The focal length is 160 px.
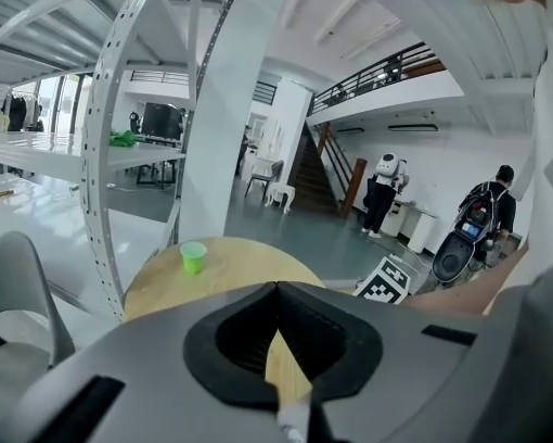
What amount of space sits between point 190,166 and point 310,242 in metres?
1.661

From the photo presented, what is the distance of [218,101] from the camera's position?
53.9 centimetres

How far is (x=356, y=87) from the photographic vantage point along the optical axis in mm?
3201

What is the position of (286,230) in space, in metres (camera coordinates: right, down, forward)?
(0.134, 0.121, 2.123)

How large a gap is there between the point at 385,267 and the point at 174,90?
20.504 ft

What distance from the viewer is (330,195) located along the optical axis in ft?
11.803

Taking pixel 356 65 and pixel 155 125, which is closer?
pixel 155 125

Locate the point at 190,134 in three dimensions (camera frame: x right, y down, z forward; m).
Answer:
(-0.364, -0.362, 0.576)

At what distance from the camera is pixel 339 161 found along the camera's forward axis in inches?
145.15

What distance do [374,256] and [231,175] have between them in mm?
2212

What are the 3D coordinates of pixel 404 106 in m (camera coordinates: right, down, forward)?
(2.323, -1.969, 2.044)

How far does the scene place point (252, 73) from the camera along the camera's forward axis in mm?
514

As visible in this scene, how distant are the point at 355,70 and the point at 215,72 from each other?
7.560 metres

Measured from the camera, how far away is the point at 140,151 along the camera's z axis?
381mm

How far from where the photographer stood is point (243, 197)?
2892 millimetres

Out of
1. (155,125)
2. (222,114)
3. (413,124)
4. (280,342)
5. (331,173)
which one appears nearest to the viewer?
(280,342)

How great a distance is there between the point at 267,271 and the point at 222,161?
48.7 centimetres

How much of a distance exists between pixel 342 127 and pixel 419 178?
3.000 meters

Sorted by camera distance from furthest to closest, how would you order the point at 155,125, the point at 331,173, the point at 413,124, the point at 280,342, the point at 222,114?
the point at 331,173, the point at 413,124, the point at 155,125, the point at 222,114, the point at 280,342

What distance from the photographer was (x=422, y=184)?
2.733 metres

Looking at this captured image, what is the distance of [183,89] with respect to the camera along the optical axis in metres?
3.650

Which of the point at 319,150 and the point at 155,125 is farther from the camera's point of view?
the point at 319,150

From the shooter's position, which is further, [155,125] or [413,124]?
[413,124]
